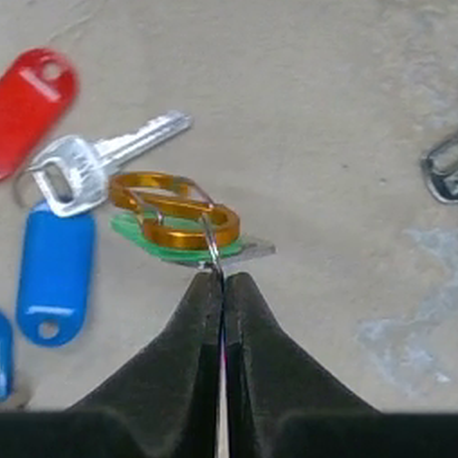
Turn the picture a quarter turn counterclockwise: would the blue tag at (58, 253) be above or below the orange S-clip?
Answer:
below
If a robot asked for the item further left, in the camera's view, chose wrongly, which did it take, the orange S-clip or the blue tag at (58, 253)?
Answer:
the orange S-clip
